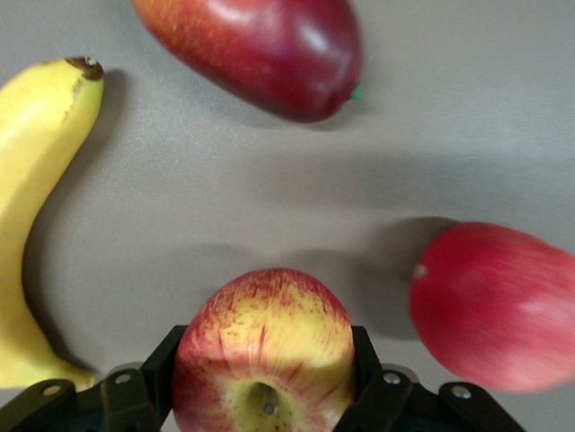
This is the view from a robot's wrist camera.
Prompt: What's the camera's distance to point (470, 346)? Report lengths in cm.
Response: 14.4 cm.

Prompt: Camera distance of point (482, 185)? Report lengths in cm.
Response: 19.5 cm.

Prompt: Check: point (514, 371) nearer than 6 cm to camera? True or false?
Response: False.

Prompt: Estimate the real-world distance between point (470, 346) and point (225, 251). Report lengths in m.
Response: 0.132 m.

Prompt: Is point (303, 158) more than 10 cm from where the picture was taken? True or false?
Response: True.

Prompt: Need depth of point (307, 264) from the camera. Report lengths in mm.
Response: 204 mm.

